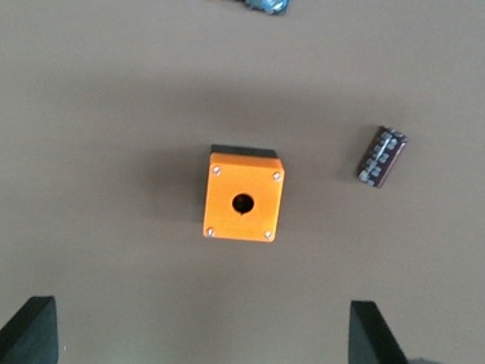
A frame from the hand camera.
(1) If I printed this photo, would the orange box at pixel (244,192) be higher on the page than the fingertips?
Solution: yes
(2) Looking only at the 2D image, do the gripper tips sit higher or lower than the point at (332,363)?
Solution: higher
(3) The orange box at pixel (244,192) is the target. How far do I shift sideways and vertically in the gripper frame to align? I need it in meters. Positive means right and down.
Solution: [0.018, 0.038]
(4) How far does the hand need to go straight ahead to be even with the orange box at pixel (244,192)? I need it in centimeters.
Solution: 32.2
